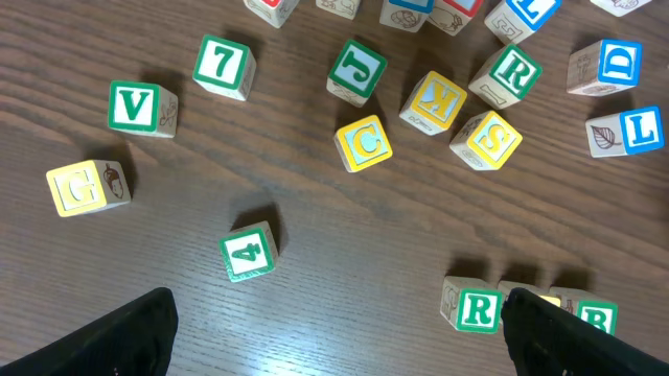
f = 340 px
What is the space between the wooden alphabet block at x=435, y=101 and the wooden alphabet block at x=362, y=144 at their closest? around 0.019 meters
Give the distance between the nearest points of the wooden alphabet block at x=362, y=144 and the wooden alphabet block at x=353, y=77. around 0.010 meters
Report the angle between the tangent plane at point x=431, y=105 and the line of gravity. around 89°
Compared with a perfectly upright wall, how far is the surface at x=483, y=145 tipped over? around 87°
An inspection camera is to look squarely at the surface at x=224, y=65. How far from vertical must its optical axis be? around 1°
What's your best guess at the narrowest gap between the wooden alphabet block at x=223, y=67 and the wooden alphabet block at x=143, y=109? around 0.019 meters
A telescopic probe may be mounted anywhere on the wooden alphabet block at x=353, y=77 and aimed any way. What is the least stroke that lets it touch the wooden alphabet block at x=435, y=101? around 0.023 meters
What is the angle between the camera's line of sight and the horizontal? around 86°
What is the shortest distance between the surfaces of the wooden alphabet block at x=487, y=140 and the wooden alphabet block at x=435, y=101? around 0.012 meters
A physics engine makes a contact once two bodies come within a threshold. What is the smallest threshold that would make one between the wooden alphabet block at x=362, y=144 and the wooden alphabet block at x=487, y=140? around 0.048 meters
